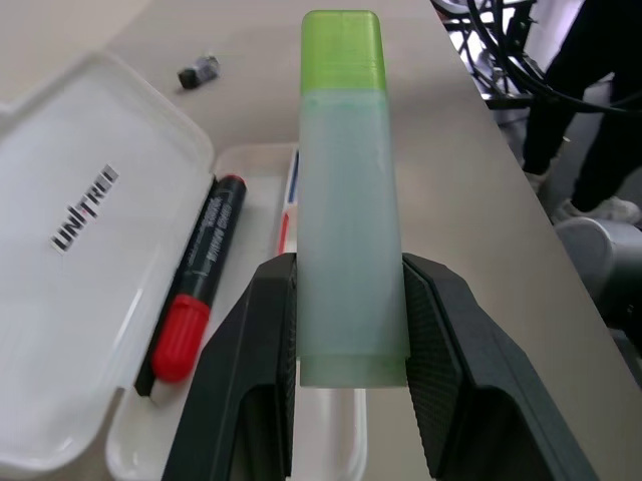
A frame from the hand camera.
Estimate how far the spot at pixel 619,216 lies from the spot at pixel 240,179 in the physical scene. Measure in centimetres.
Just about 115 cm.
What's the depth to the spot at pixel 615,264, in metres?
0.34 m, roughly.
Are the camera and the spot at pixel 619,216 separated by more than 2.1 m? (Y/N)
N
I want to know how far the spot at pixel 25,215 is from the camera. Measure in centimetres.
Maybe 15 cm.
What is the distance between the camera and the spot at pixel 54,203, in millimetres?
About 160 mm from the camera.
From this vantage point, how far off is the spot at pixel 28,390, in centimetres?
Somewhere near 13 cm.
